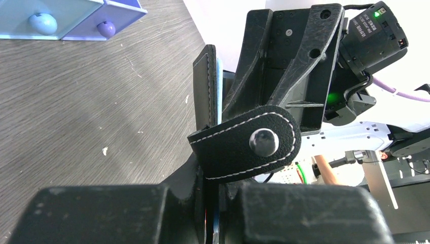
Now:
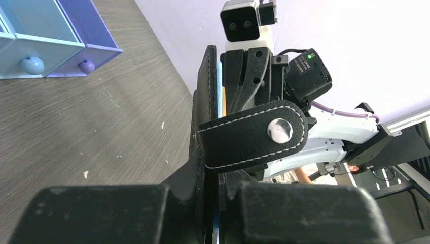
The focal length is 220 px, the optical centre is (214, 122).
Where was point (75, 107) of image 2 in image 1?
[94, 76]
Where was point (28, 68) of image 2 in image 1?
[38, 27]
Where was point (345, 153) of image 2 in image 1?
[390, 142]
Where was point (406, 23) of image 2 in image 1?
out of view
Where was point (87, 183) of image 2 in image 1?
[106, 161]
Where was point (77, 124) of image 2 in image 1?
[96, 95]
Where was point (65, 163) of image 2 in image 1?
[83, 139]
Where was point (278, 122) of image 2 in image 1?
moved
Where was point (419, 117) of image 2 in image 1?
out of view
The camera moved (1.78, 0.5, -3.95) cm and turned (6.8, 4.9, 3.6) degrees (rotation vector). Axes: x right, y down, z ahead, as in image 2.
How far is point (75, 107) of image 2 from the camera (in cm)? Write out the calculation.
Match in image 1: (94, 76)
Lens distortion: small
Corrected for the turn = (94, 76) rotated by (-6.8, -4.9, -3.6) degrees = (69, 109)
Shift in x = 69 - 75 = -6 px, too small to triangulate
Depth by eye ≈ 29.7 cm
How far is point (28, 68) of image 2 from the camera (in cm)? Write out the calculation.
Match in image 1: (38, 27)
Lens distortion: small
Corrected for the turn = (38, 27) rotated by (-6.8, -4.9, -3.6) degrees = (8, 63)
Shift in x = 8 - 28 = -20 px
Pixels from centre = 8 - 214 = -206 px
Depth = (focal length × move right - pixels from centre × move ahead) / shift = (220 × 1.78 - (-206) × (-3.95)) / (-20) = (391.6 - 813.7) / (-20) = -422.1 / (-20) = 21.1 cm
